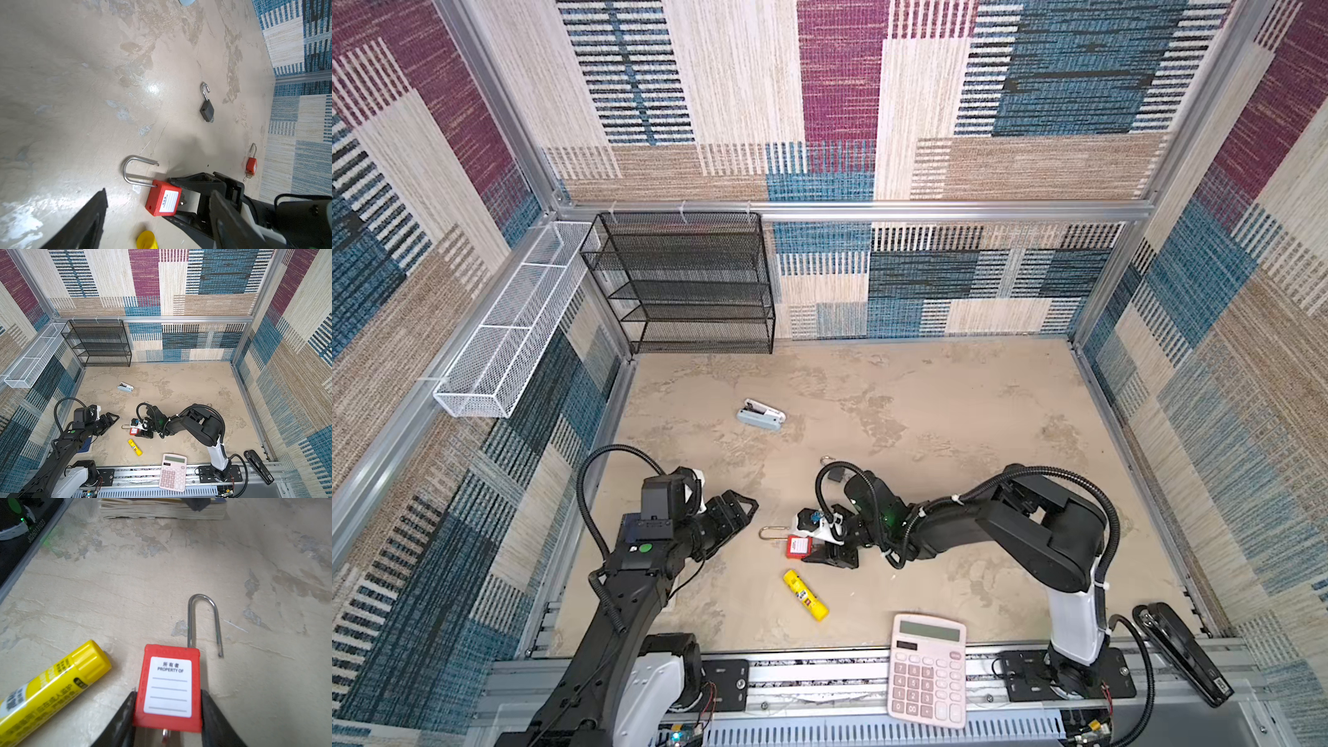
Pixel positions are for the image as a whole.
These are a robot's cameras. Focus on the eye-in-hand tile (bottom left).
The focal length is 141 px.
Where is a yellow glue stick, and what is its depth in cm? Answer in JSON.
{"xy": [43, 687], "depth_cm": 8.1}
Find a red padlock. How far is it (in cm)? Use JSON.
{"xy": [169, 687], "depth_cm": 8.4}
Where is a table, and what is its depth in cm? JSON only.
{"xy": [274, 670], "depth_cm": 11.0}
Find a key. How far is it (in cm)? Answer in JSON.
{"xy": [166, 734], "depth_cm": 8.2}
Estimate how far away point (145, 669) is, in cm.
8.9
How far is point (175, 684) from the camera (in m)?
0.085
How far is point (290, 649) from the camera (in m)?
0.118
